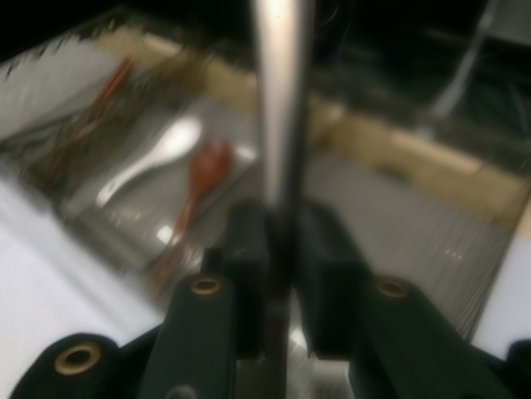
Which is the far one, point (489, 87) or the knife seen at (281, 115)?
Point (489, 87)
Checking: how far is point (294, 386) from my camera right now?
259 mm
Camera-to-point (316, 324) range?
75 mm
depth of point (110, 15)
504 mm
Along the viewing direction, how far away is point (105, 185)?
371 mm
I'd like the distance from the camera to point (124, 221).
350 mm
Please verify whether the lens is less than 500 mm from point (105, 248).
Yes
